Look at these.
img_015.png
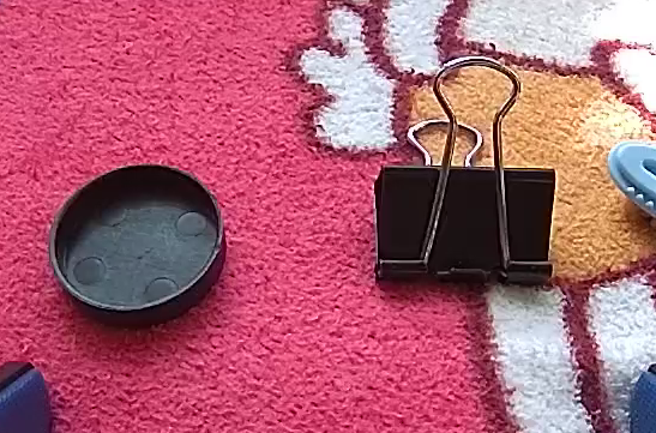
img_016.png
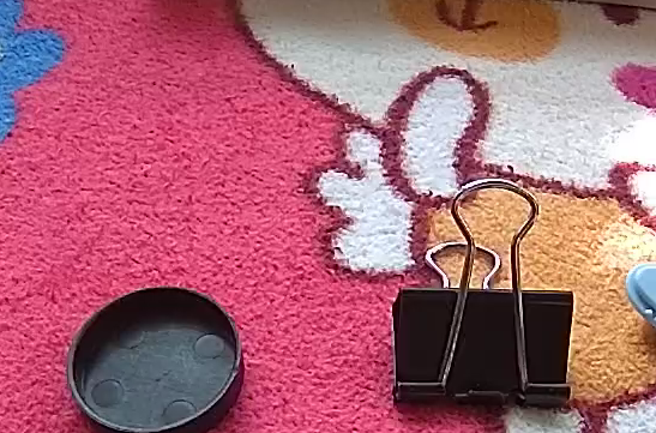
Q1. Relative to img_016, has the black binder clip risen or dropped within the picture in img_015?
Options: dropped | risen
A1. risen

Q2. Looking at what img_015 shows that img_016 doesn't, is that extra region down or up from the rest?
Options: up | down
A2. down

